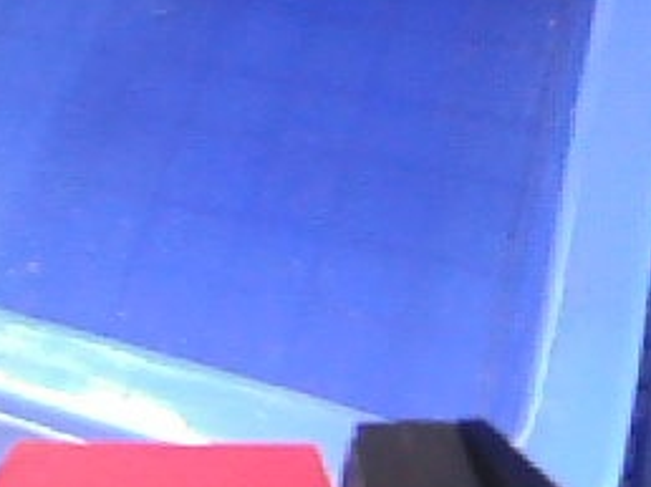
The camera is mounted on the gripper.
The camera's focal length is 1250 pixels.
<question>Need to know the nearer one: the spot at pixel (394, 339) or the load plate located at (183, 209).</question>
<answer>not in the image</answer>
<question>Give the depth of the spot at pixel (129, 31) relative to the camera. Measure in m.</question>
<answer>0.495</answer>
